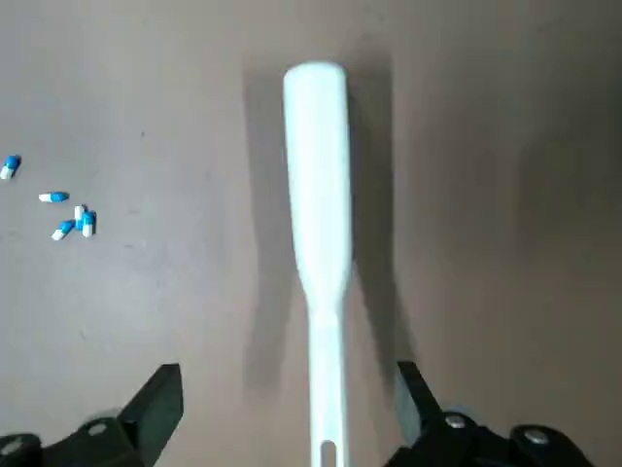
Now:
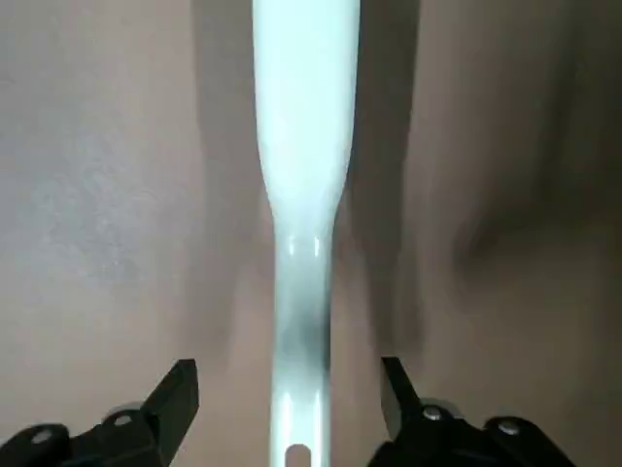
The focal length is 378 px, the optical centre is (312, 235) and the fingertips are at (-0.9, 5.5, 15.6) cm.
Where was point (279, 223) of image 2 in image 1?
[310, 306]
